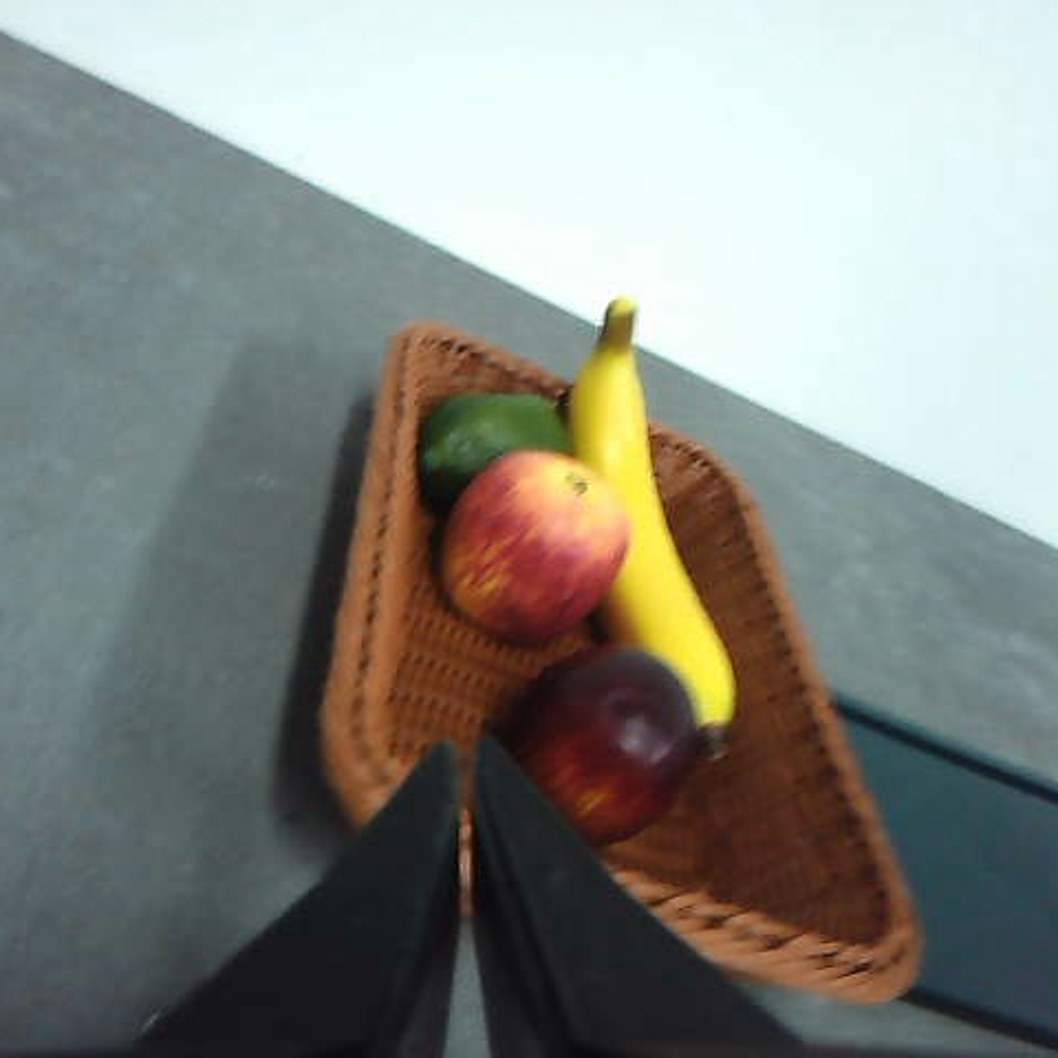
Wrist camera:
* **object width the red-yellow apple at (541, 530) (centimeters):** 6.6
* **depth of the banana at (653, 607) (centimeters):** 40.3
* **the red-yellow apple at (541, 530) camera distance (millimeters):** 363
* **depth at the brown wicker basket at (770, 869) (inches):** 13.5
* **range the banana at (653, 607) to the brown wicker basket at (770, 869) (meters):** 0.108
